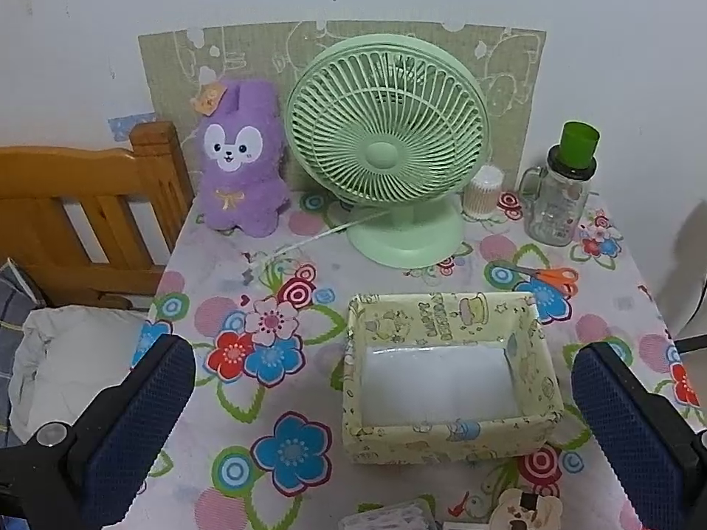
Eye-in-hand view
<question>For an arm entering from the left edge of the camera's view, which of the green desk fan or the purple plush is first in line?</question>
<answer>the purple plush</answer>
<question>Which side, left or right, should the arm veer to avoid clipping the purple plush?</question>
<answer>right</answer>
